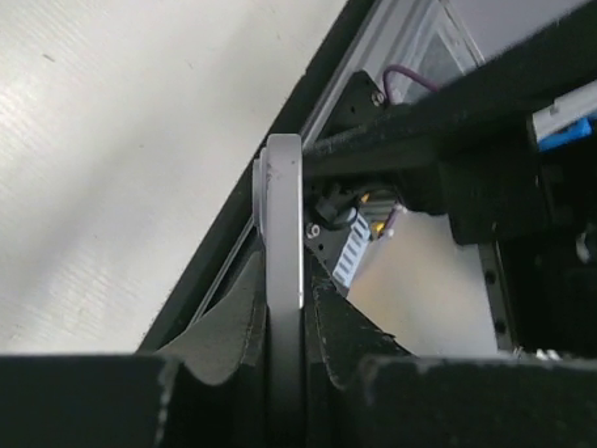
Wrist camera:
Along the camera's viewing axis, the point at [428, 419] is 3.2 cm out.
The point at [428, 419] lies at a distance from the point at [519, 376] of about 0.7 cm.
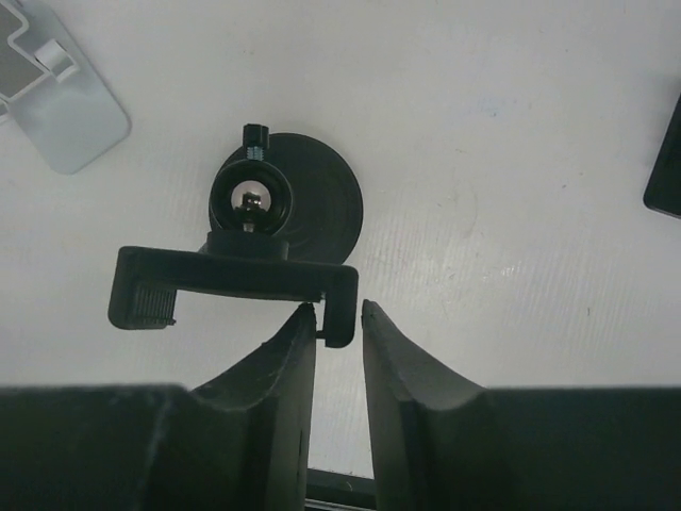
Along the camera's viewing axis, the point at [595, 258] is 32.4 cm out.
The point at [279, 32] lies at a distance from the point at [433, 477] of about 31.9 cm.
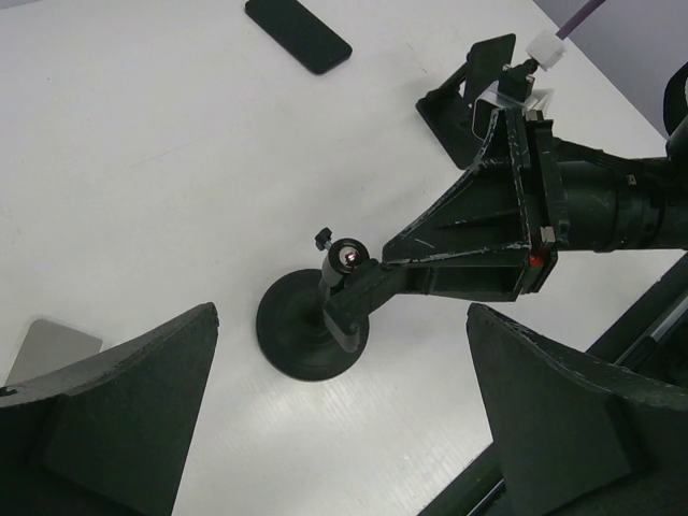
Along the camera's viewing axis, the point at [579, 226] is 24.2 cm out.
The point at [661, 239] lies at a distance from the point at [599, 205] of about 4.4 cm.
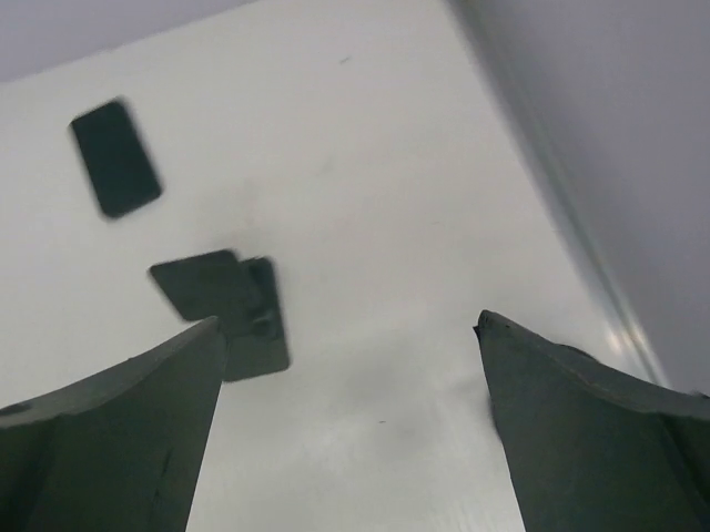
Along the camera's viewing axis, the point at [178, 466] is 10.8 cm out.
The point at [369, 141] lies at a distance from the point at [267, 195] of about 12.3 cm.
